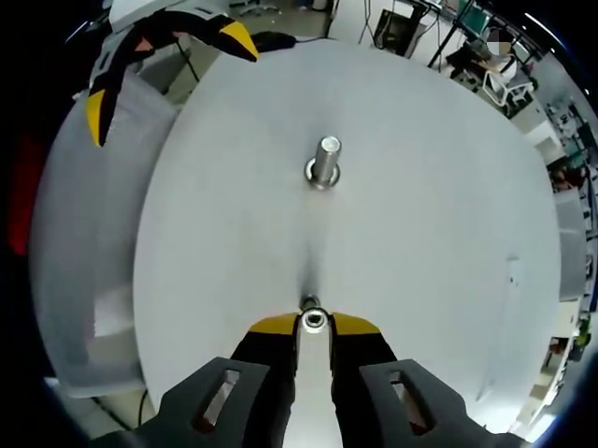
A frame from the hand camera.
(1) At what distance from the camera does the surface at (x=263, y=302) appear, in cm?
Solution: 18.3 cm
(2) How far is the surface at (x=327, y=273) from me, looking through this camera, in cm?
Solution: 19.1 cm
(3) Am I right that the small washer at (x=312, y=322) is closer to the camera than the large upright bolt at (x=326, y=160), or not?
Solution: yep
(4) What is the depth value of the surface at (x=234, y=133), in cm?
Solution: 21.8 cm
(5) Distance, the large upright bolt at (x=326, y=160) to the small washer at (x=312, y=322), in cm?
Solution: 12.3 cm
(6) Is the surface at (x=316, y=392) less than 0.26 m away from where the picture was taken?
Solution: yep
